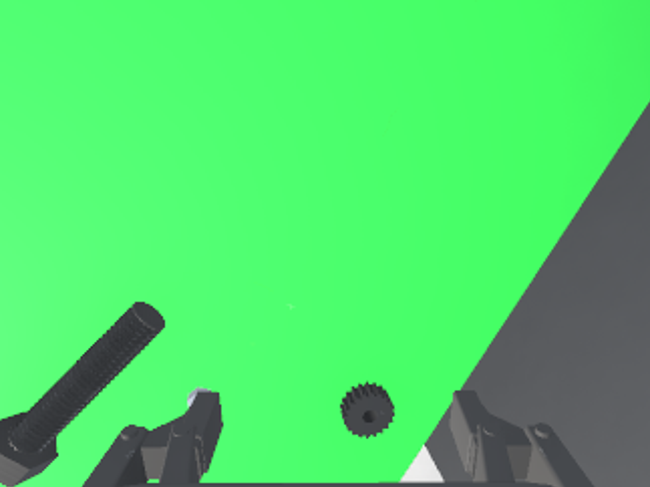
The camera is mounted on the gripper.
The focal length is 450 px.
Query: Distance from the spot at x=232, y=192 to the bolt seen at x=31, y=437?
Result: Best guess: 6.2 inches.
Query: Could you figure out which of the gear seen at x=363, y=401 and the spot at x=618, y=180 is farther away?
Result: The more distant is the spot at x=618, y=180.
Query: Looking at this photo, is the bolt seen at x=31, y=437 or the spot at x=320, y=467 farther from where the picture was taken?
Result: The spot at x=320, y=467 is the more distant one.
